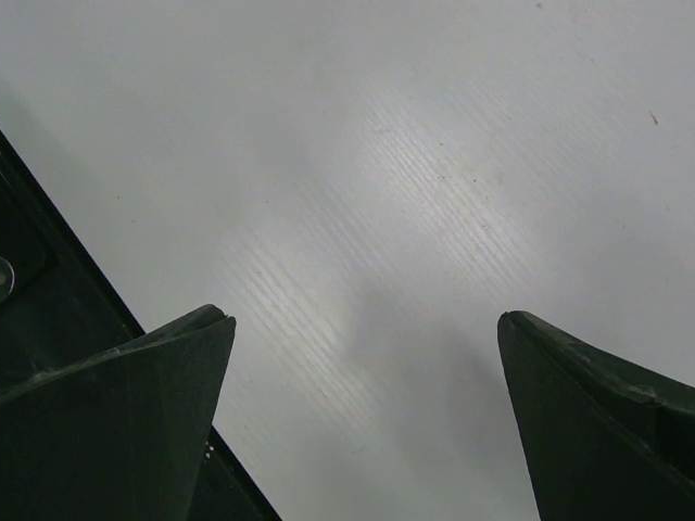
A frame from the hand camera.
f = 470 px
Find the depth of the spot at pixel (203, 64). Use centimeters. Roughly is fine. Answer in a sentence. Along the camera's viewing axis, the spot at pixel (203, 64) is 29cm out.
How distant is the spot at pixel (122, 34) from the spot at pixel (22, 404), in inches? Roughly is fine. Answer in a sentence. The spot at pixel (22, 404) and the spot at pixel (122, 34) are 12in apart.
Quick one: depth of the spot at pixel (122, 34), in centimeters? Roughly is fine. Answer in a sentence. The spot at pixel (122, 34) appears at a camera distance of 30cm.
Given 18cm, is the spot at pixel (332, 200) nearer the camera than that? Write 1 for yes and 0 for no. 0
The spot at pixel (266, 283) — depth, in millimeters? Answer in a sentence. The distance between the lens and the spot at pixel (266, 283) is 277mm.
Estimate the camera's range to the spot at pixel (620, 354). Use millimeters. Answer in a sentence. The estimated depth of the spot at pixel (620, 354) from the camera is 241mm.
